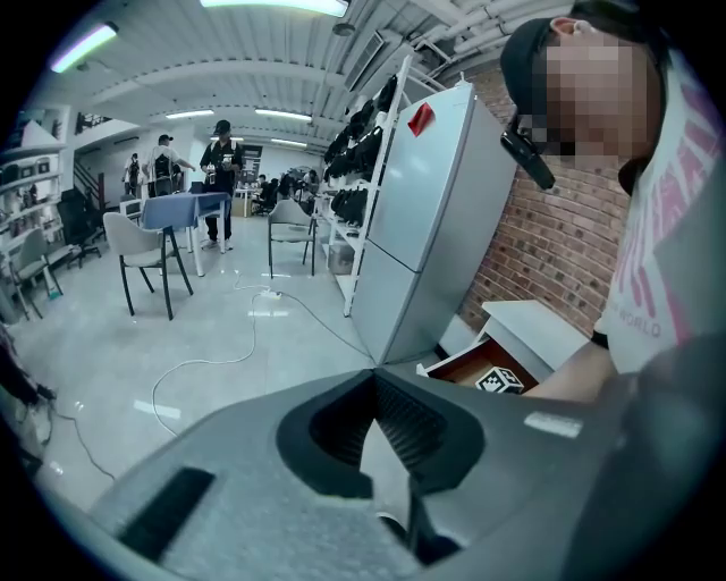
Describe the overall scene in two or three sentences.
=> A wide fisheye view shows a bright indoor workspace with a shiny pale floor, ceiling lights, chairs and shelving. A person in a cap leans in on the right with an arm by an open drawer, next to a tall fridge and a brick wall. More people are in the background, some standing near a table with a blue cover.
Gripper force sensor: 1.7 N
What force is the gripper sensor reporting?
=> 1.7 N
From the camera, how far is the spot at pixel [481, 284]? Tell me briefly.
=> Roughly 100.1 centimetres from the viewpoint.
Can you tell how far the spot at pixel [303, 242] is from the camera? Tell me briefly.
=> 290.9 centimetres from the camera.
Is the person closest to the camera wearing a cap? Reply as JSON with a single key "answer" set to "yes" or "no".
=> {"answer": "yes"}
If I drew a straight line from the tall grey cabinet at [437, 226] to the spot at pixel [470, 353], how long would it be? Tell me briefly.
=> Roughly 50.1 centimetres.
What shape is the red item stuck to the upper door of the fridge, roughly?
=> Roughly a diamond
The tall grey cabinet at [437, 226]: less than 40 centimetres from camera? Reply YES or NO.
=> NO
